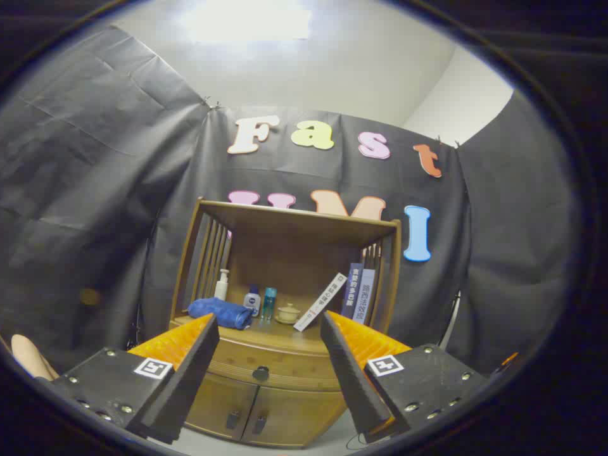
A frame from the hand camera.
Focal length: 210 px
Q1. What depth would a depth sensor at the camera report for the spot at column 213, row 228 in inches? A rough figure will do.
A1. Approximately 25 inches.

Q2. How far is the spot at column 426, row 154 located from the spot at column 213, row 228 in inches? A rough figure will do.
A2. roughly 52 inches

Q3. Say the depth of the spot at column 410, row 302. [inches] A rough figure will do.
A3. The spot at column 410, row 302 sits about 31 inches away.

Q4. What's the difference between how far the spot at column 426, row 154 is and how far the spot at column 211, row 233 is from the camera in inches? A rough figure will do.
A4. The spot at column 426, row 154 is 19 inches farther back.

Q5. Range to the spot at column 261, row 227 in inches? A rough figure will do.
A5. I'd say 28 inches.

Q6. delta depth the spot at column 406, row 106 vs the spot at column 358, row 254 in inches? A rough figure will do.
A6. Around 23 inches deeper.

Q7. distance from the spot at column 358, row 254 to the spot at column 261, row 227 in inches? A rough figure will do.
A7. My estimate is 16 inches.

